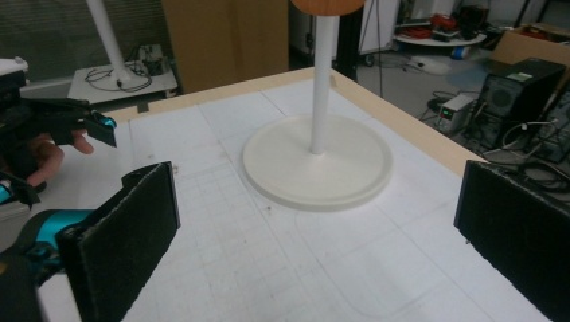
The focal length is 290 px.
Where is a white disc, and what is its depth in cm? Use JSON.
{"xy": [330, 181], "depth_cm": 36.4}
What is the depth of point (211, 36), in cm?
174.1
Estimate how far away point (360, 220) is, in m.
0.33
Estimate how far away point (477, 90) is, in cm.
200.9
